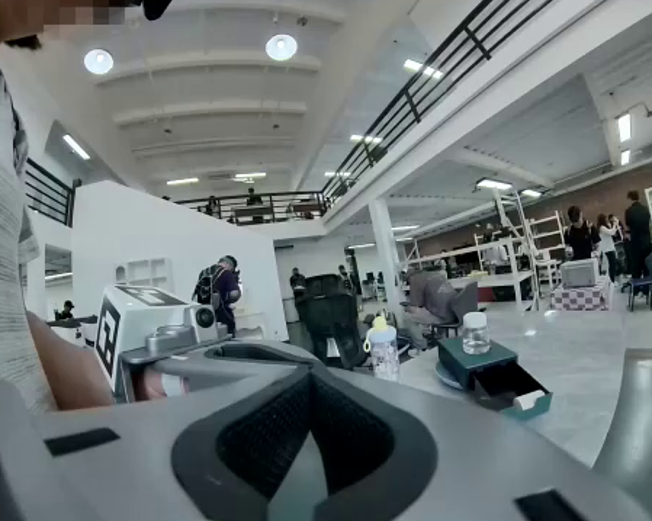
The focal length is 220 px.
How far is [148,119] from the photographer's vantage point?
12.086ft

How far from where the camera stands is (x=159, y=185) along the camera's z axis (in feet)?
17.499

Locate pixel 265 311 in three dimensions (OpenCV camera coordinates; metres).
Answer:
(-1.054, 0.891, 3.671)

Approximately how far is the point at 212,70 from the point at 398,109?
12.522 ft

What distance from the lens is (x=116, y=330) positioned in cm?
11.5

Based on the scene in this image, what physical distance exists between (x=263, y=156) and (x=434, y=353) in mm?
6502

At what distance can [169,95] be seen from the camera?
345.1cm

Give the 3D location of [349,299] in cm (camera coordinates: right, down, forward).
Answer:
(18.5, 31.0, 171.6)

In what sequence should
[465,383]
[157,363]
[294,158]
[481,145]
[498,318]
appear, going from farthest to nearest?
[294,158], [481,145], [498,318], [465,383], [157,363]

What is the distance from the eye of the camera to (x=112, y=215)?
2.733 metres

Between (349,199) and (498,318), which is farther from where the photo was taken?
(349,199)

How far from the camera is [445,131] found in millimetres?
2296

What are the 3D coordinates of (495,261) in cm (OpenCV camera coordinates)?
(246.0, 2.7, 277.9)

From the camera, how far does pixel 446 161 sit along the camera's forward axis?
3.057 metres

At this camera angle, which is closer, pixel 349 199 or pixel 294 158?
pixel 349 199

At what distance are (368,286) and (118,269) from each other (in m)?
5.500

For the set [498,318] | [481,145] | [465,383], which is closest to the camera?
[465,383]

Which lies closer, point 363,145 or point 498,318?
point 498,318

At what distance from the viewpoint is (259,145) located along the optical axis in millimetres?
5504

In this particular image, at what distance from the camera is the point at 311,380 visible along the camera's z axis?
100 mm

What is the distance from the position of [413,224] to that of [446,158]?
2.622 metres

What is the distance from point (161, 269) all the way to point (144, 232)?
72.5 cm

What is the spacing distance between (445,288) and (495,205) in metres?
1.055
